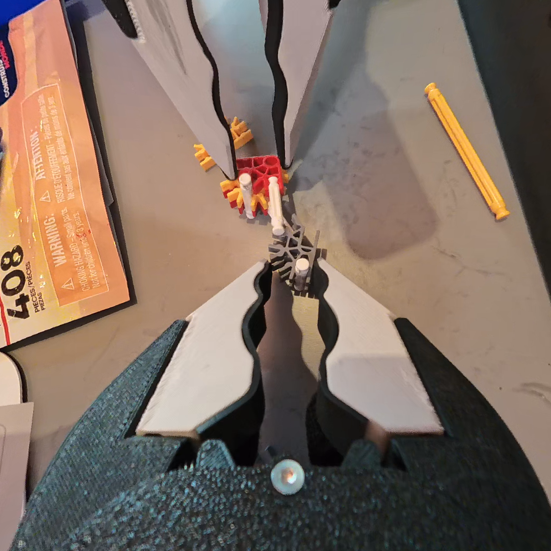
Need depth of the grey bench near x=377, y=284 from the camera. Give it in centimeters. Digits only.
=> 15.2
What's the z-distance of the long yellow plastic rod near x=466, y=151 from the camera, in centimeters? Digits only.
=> 15.1
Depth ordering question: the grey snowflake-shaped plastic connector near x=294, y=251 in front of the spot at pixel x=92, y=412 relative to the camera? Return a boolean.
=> false
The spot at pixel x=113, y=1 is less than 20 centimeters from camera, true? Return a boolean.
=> true
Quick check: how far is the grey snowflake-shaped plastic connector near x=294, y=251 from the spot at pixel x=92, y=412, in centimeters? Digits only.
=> 9.8
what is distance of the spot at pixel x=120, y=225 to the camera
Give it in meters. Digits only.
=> 0.198
